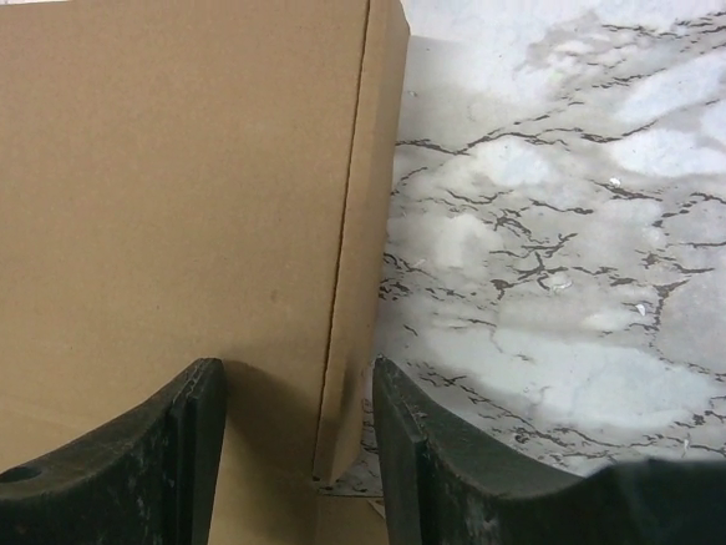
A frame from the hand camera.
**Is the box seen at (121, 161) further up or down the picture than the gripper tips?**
up

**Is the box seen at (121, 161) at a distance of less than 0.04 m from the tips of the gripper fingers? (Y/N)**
N

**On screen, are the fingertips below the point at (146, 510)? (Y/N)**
N

